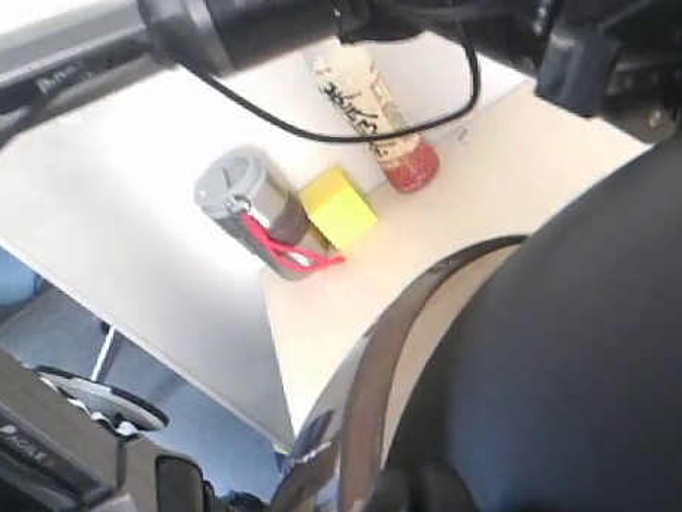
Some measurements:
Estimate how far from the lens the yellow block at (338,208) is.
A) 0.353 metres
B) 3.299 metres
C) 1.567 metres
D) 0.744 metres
D

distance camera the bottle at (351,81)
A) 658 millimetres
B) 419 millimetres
A

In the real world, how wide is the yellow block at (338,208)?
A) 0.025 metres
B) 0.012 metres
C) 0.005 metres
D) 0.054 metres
D

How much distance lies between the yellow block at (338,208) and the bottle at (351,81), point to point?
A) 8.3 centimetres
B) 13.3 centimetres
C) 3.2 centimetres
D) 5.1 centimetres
B

